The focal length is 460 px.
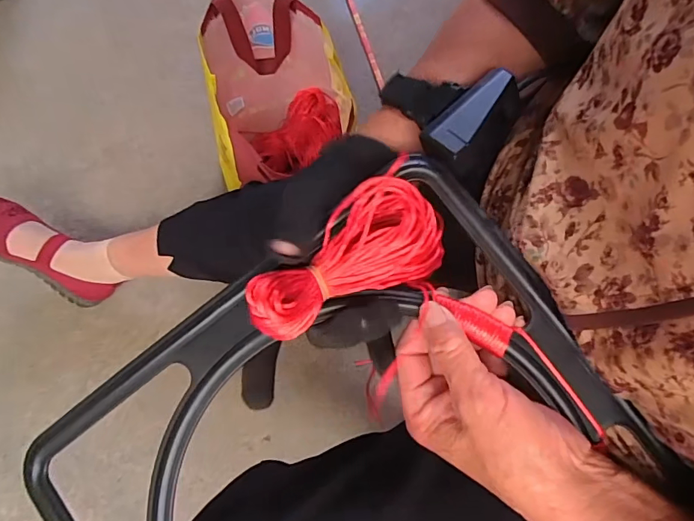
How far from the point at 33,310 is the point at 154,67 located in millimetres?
529

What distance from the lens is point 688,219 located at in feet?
0.61

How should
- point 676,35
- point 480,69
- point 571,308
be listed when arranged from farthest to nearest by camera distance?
1. point 480,69
2. point 571,308
3. point 676,35

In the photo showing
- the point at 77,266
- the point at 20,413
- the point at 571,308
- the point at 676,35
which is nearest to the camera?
the point at 676,35

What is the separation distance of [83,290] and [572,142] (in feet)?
2.46

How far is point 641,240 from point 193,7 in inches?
37.64

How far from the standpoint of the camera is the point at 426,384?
27.4cm

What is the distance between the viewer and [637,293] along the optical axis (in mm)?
224

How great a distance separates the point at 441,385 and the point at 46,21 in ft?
3.55

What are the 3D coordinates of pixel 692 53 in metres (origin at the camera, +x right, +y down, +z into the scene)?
(0.131, -0.078, 0.175)

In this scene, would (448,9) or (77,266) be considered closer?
(77,266)

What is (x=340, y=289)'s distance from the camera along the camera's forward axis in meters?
0.27

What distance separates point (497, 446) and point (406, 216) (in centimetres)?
13.2

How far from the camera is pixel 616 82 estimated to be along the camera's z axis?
22.4 cm

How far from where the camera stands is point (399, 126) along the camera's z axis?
1.049ft

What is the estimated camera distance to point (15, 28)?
0.93 m

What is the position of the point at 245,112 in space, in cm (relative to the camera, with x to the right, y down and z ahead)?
(-18.1, -26.4, 82.5)

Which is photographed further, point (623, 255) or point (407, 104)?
point (407, 104)

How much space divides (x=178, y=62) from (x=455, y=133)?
2.785 feet

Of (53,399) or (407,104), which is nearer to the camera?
(407,104)

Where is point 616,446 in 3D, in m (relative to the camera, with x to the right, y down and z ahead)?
(0.156, 0.108, 0.267)

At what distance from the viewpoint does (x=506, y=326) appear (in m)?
0.27

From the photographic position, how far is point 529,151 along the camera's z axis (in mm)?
337
